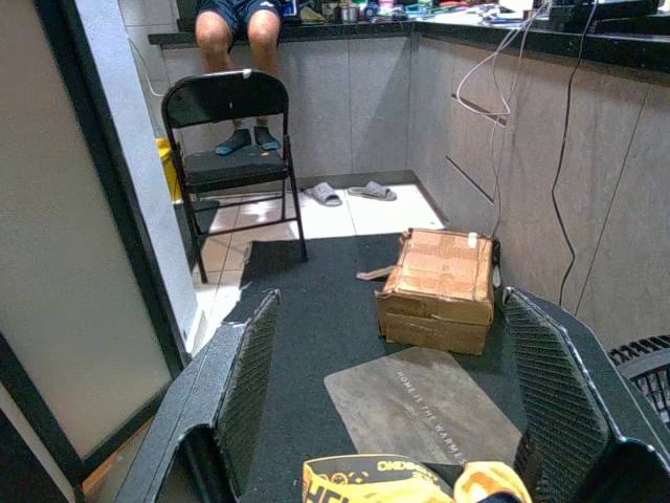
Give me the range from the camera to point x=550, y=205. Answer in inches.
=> 38.2 in
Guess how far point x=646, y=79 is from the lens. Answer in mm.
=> 674 mm
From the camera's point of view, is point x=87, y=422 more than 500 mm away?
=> yes
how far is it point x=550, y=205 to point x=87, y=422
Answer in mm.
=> 1096 mm
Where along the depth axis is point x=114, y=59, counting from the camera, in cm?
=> 82.9 cm
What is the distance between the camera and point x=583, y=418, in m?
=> 0.072 m
